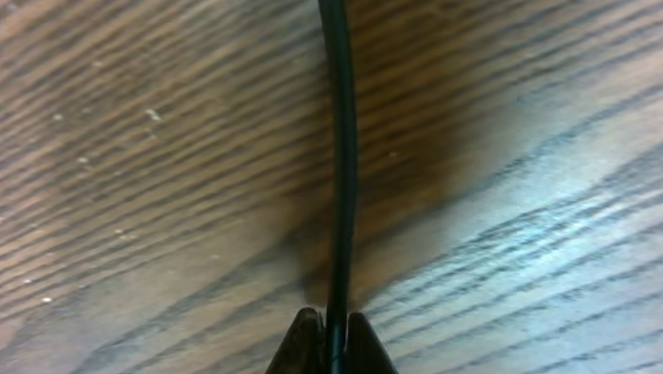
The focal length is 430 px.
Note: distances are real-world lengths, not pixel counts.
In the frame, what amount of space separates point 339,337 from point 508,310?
0.043m

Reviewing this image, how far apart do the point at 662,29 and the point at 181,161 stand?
0.306ft

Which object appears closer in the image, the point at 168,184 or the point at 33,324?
the point at 168,184

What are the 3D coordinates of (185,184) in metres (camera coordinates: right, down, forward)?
(-0.032, -0.001, 0.096)

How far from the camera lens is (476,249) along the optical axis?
3.67 inches

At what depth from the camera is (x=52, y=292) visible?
11.8 cm

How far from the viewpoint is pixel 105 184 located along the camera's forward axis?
9.9cm

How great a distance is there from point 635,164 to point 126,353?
0.135 m

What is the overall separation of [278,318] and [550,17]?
0.089m

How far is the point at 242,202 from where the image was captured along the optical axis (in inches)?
3.79

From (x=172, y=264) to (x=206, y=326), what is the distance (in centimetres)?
2.1

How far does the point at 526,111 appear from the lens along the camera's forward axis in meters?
0.078

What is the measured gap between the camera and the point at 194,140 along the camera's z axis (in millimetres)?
91

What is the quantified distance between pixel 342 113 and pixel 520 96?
0.033m

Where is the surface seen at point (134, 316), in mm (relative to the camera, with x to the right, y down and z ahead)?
(-53, 35, 118)

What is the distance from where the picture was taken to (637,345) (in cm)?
9.9

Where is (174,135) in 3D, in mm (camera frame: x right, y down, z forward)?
(-33, -11, 91)

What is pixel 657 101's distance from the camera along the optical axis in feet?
0.243

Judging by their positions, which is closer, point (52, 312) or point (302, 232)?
point (302, 232)

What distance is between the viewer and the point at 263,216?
9.7cm

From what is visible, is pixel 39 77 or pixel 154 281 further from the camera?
pixel 154 281
